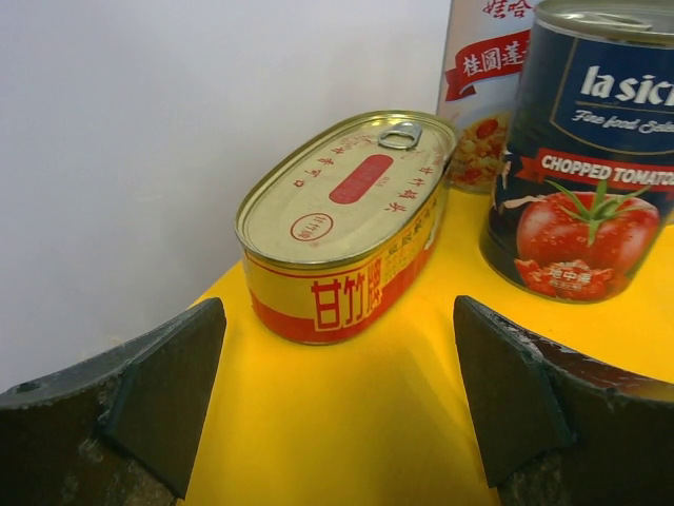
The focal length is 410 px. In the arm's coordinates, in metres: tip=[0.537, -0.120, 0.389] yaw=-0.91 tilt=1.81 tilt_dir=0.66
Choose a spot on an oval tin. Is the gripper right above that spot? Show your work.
Oval tin: at (338, 226)
Where the gripper would land: (336, 305)
Gap right in the image ≈ 0.001 m
Gap up in the image ≈ 0.022 m
Image right, in the arm's axes = (cos(yaw), sin(yaw)) = (cos(-0.91), sin(-0.91)) = (0.614, -0.790)
Image up, in the arm's axes = (-sin(yaw), cos(yaw)) = (0.790, 0.614)
Move = gap right × image right + gap up × image up = 0.001 × (0.614, -0.790) + 0.022 × (0.790, 0.614) = (0.018, 0.013) m
Target = tip + move = (0.537, -0.120) + (0.018, 0.013) = (0.555, -0.107) m
Distance to move = √(0.018² + 0.013²) = 0.022 m
Lined up (within 0.02 m)? 0.022 ≥ 0.02, so no
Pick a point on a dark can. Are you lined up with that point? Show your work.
Dark can: at (583, 190)
Where the gripper would land: (336, 305)
Gap right in the image ≈ 0.091 m
Gap up in the image ≈ 0.024 m
Image right, in the arm's axes = (cos(yaw), sin(yaw)) = (cos(-0.91), sin(-0.91)) = (0.614, -0.790)
Image up, in the arm's axes = (-sin(yaw), cos(yaw)) = (0.790, 0.614)
Move = gap right × image right + gap up × image up = 0.091 × (0.614, -0.790) + 0.024 × (0.790, 0.614) = (0.075, -0.057) m
Target = tip + move = (0.537, -0.120) + (0.075, -0.057) = (0.612, -0.177) m
Distance to move = √(0.075² + (-0.057)²) = 0.094 m
Lined up (within 0.02 m)? 0.094 ≥ 0.02, so no
